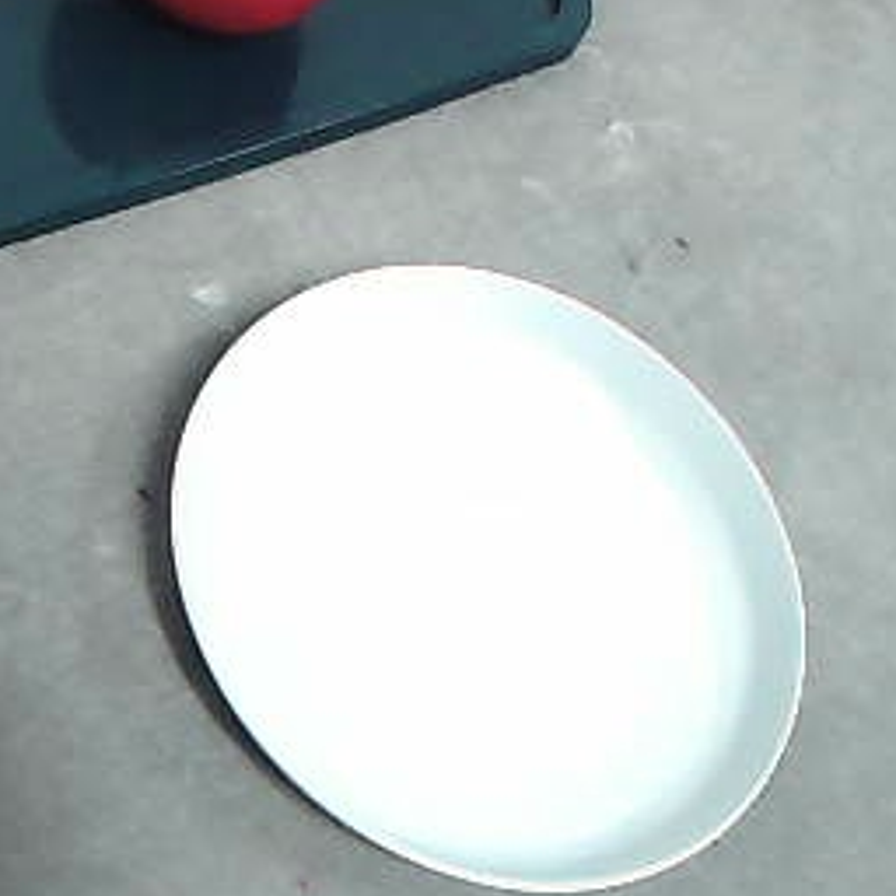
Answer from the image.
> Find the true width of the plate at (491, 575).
approx. 18.8 cm
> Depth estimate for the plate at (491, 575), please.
approx. 44.8 cm
